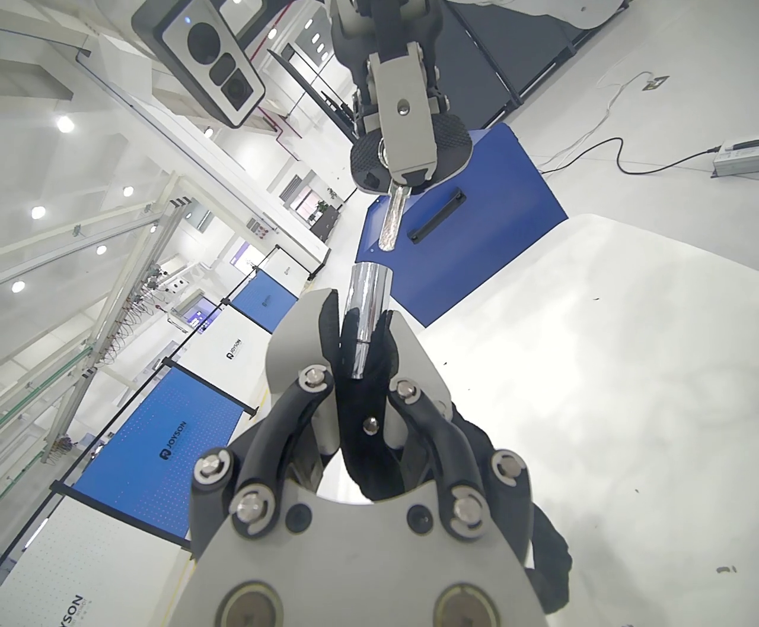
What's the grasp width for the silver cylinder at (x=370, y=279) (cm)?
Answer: 1.4 centimeters
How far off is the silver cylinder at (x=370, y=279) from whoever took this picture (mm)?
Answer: 126 millimeters
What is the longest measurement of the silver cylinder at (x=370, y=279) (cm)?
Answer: 5.1 centimeters
